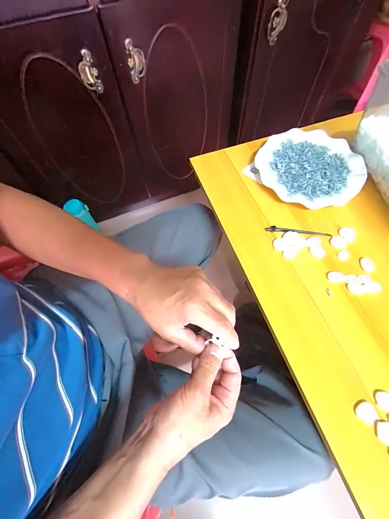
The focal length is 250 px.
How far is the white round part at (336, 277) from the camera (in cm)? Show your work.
Edges: (326, 277), (344, 277)
True span across the line of sight ≈ 2.7 cm
Span in the image = 344 - 326 = 18 px
Depth = focal length × true span / span in the image = 250 × 2.7 / 18 = 37.5 cm
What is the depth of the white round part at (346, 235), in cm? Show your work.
Edges: (338, 234), (355, 234)
True span across the line of sight ≈ 2.9 cm
Span in the image = 355 - 338 = 17 px
Depth = focal length × true span / span in the image = 250 × 2.9 / 17 = 42.6 cm
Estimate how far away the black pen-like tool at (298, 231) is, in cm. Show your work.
Edges: (265, 229), (330, 234)
True span across the line of sight ≈ 11.0 cm
Span in the image = √((330 - 265)² + (234 - 229)²) = 65 px
Depth = focal length × true span / span in the image = 250 × 11.0 / 65 = 42.3 cm
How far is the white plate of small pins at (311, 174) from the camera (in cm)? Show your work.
Edges: (254, 166), (366, 166)
True span across the line of sight ≈ 20.7 cm
Span in the image = 366 - 254 = 112 px
Depth = focal length × true span / span in the image = 250 × 20.7 / 112 = 46.2 cm
